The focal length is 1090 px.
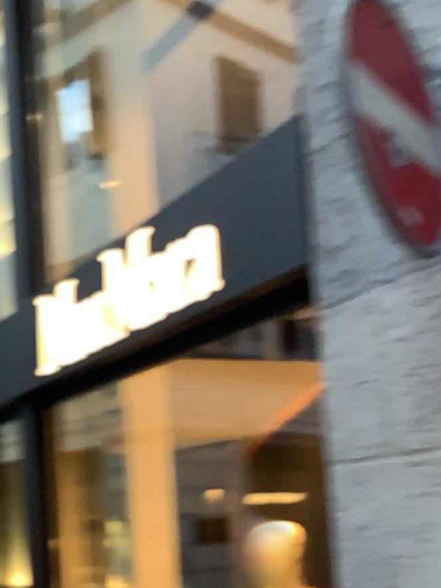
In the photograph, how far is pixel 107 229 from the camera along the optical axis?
4817mm

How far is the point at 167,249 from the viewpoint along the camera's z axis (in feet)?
12.5

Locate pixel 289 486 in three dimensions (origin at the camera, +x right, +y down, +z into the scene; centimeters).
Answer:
(28, 78, 439)

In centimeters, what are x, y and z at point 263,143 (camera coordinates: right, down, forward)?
(12, -44, 327)

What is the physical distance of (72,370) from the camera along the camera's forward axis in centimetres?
450

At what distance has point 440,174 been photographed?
2554mm

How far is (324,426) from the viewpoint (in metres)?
2.96

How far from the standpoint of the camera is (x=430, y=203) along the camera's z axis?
7.86 feet

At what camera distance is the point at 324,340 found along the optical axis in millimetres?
2984

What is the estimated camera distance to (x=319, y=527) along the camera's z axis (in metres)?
4.22

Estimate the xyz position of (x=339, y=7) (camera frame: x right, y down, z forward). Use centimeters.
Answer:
(31, -74, 297)

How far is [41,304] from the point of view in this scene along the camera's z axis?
15.9 ft
